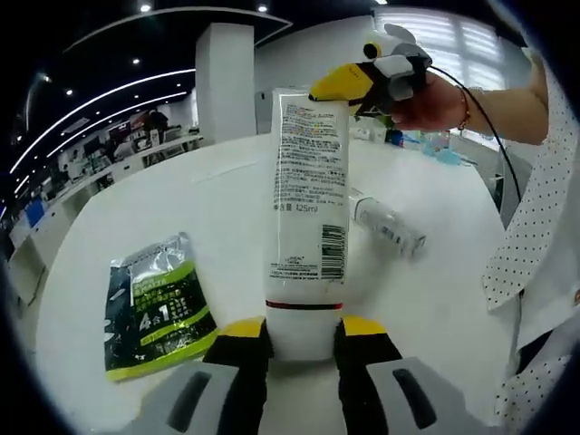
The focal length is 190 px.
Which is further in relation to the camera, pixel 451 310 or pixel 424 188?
pixel 424 188

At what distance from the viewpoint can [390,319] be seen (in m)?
0.117

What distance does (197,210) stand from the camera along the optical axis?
10.21 inches

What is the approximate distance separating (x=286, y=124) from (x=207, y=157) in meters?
0.616

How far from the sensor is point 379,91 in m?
0.120

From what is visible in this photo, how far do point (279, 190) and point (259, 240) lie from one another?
104 millimetres

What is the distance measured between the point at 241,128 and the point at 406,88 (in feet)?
9.188

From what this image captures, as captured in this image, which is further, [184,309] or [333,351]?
[184,309]

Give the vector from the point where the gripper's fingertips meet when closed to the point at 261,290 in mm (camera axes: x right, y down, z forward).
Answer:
(-27, -3, 20)

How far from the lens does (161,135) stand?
2196 millimetres

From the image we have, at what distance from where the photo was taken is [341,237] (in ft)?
0.335

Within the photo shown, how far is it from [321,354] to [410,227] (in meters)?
0.144

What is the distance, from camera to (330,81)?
106 millimetres

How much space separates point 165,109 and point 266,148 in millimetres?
5411

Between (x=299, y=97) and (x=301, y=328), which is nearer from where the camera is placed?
(x=301, y=328)

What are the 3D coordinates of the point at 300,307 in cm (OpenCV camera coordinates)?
(0.1, 4.1, 9.5)

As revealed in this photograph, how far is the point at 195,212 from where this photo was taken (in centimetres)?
25.4

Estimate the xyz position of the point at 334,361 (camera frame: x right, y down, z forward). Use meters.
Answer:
(0.022, 0.079, 0.094)

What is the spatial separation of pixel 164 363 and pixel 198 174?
44.0 centimetres

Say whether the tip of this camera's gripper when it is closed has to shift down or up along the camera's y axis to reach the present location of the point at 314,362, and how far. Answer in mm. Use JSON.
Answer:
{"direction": "down", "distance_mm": 29}

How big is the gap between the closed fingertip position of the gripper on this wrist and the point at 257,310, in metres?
0.029

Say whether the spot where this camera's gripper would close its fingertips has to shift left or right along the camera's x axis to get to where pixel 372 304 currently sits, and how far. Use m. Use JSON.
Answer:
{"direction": "right", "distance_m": 0.059}

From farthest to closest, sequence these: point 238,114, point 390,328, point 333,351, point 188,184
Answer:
point 238,114, point 188,184, point 390,328, point 333,351

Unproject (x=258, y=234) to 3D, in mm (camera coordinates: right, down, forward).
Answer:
(-44, 5, 207)

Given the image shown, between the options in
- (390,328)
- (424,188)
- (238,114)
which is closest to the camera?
(390,328)

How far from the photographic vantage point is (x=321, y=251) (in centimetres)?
9.8

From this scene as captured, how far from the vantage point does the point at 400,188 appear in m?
0.317
